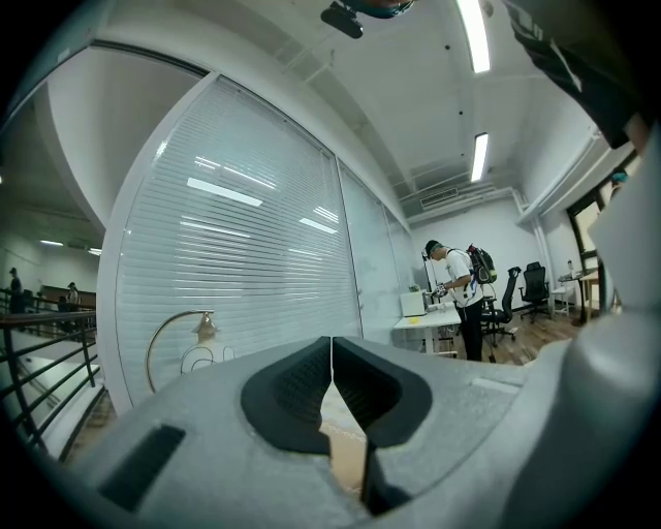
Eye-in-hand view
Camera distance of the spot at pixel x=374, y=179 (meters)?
2.16 m.
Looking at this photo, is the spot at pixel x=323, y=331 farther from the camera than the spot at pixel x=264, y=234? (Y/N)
Y.
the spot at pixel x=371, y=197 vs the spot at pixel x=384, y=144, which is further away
The spot at pixel x=384, y=144.
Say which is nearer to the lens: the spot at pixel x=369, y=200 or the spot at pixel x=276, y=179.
The spot at pixel x=276, y=179.
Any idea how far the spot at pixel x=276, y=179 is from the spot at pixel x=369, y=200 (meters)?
1.28 m.
